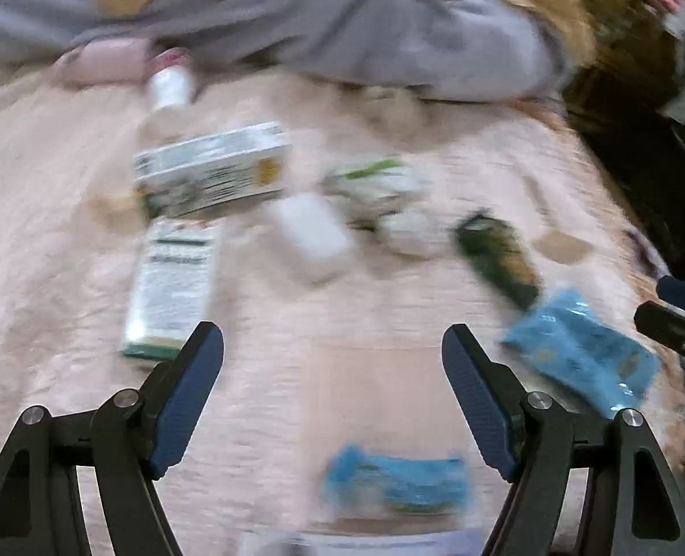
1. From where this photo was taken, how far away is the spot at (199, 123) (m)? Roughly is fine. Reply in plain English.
0.30 m, roughly.
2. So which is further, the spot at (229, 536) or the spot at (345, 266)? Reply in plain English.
It would be the spot at (345, 266).
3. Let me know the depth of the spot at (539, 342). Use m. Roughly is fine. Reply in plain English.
It's 0.21 m away.
